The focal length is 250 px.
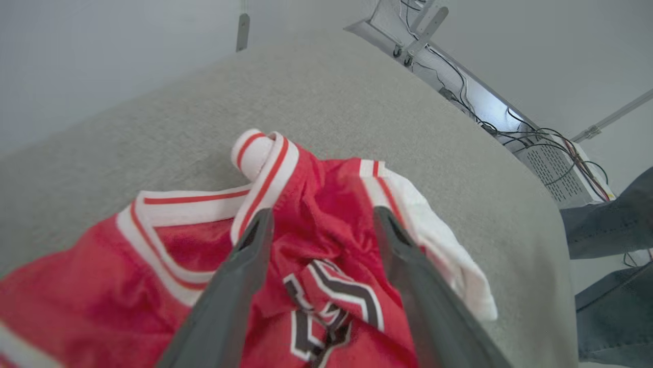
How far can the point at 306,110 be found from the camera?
0.921 ft

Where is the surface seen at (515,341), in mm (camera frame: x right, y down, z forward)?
(166, 143, 212)

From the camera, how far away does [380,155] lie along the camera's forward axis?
0.908ft

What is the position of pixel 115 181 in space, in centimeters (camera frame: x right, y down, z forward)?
(-14.8, 0.3, 17.4)

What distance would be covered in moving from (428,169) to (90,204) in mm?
306

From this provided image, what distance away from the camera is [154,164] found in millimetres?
188

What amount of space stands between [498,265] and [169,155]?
1.039 feet

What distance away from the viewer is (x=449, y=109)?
1.335 feet

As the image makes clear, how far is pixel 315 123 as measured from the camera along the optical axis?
273 mm

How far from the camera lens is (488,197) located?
1.004ft

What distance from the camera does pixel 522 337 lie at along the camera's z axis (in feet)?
0.712

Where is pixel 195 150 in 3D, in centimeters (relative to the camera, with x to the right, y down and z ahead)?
(-10.6, -2.2, 20.5)

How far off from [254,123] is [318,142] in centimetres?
6.5

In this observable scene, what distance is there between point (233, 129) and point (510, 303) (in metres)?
0.303

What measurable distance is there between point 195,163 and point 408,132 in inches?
9.74

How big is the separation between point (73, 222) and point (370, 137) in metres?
0.262

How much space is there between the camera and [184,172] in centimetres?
19.3

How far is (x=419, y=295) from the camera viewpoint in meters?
0.067
